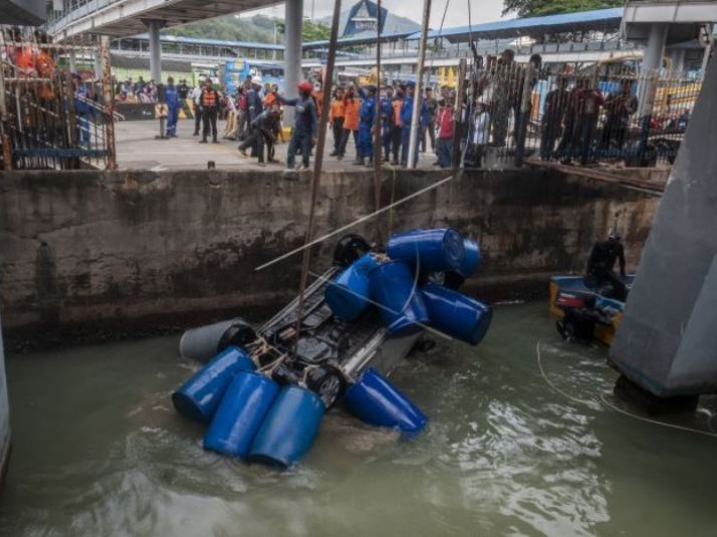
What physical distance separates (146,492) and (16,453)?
5.00 feet

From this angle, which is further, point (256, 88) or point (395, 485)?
point (256, 88)

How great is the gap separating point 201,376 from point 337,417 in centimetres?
160

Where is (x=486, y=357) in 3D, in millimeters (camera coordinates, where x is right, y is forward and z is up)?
(1902, 8718, -1319)

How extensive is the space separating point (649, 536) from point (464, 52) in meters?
40.8

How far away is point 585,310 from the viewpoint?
9067mm

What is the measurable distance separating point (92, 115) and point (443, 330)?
6.00 meters

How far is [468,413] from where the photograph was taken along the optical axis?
23.6 feet

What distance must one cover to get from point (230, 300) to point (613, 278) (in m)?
6.20

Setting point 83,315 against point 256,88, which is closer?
point 83,315

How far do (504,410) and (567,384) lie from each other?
4.30ft

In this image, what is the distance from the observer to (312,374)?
654cm

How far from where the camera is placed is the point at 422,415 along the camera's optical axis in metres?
6.61

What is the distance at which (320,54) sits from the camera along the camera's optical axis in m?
57.9

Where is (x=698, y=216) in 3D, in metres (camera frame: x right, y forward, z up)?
(3.77, 6.53, 0.58)

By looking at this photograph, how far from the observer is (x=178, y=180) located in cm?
848

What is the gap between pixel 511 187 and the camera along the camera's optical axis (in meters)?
10.9

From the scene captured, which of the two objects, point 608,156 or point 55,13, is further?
point 55,13

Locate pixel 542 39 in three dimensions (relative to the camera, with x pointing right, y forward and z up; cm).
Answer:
(1136, 3637, 1418)

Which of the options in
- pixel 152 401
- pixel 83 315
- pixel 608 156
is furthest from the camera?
pixel 608 156

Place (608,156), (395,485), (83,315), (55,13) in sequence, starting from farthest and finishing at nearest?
(55,13), (608,156), (83,315), (395,485)

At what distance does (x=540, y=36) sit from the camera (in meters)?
36.1

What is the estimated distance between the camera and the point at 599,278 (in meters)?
9.77
